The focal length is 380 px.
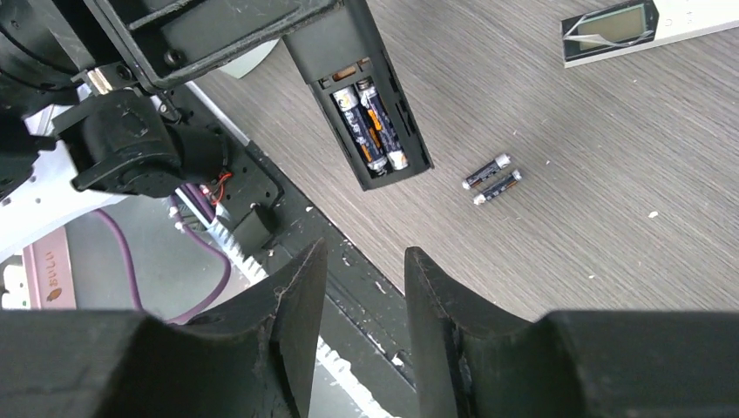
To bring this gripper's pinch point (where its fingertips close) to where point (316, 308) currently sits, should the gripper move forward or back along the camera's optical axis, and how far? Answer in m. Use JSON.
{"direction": "back", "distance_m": 0.026}

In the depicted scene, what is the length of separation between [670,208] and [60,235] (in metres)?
0.76

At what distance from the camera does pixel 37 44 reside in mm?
163

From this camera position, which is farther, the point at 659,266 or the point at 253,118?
the point at 253,118

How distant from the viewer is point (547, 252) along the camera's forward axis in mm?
302

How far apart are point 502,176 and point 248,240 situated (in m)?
0.27

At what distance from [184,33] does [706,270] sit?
0.35 meters

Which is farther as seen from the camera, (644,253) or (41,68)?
(644,253)

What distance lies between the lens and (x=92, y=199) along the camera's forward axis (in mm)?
317

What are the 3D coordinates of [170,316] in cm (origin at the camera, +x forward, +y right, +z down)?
(50.3, -27.1, 14.3)

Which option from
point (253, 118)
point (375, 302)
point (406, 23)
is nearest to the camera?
point (406, 23)

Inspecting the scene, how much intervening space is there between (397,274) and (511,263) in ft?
0.34

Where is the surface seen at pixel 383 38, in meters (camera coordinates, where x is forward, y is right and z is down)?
(0.337, 0.011, -0.154)

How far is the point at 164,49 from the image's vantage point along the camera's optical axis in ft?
0.50

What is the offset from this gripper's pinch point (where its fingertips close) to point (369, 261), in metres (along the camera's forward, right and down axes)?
(0.223, 0.000, 0.034)

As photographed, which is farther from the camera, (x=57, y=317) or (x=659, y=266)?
(x=659, y=266)

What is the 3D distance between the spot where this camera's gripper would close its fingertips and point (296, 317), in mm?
61

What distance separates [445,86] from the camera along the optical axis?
0.32 meters

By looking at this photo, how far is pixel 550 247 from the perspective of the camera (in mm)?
301

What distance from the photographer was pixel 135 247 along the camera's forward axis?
51.7 cm

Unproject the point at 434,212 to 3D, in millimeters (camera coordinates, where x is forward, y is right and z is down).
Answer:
(338, 56, 2)

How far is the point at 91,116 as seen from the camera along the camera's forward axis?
0.979ft

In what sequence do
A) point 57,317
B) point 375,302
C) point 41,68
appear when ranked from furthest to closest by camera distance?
point 375,302, point 41,68, point 57,317

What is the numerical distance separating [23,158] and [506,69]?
0.33 meters

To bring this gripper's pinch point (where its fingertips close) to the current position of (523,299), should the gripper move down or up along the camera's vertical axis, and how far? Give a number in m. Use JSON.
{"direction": "down", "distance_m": 0.058}

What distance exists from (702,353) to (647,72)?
0.991 feet

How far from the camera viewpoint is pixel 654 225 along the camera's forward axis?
270 mm
